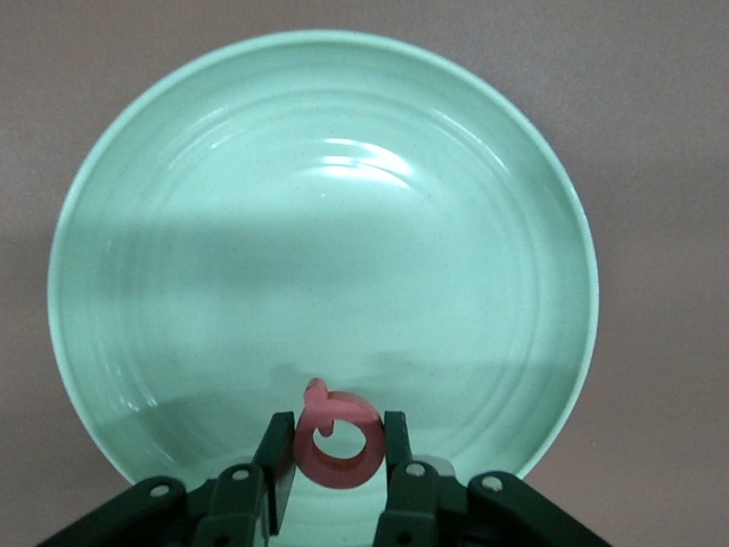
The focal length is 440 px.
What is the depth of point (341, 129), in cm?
16.3
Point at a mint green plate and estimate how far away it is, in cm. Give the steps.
Position in the image: (228, 228)
Endpoints: (50, 263), (593, 252)
Span in the image = √((593 - 50)² + (263 - 252)²) = 543 px
True span ≈ 19.1 cm
Distance from the camera = focal length × true span / span in the image = 440 × 19.1 / 543 = 15.5 cm
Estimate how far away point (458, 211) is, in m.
0.171
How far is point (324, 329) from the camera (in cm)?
18.0
